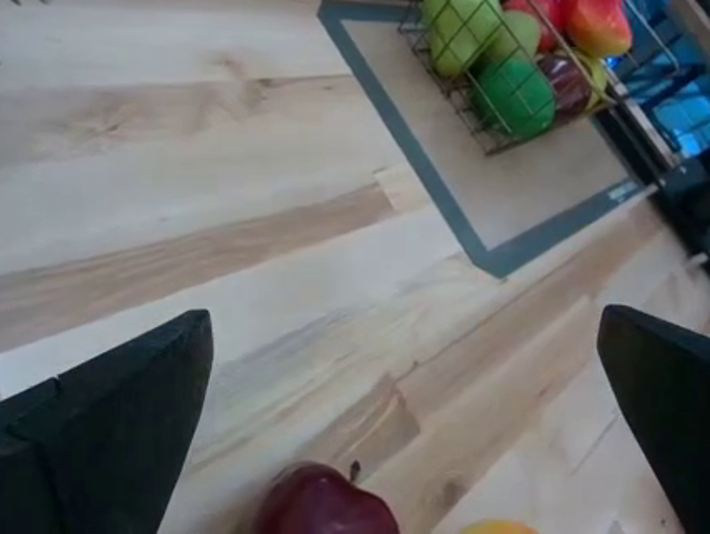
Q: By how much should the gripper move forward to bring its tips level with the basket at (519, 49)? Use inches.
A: 15.8 in
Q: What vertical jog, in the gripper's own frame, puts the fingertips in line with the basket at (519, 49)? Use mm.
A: up 51 mm
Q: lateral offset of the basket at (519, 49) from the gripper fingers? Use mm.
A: right 130 mm
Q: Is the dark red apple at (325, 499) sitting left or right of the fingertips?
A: left
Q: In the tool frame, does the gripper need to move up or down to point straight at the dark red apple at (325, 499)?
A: down
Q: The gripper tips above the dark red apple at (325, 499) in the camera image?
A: yes
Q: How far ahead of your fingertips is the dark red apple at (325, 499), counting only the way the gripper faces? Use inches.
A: 2.8 in
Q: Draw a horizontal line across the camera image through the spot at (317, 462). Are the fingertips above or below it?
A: above
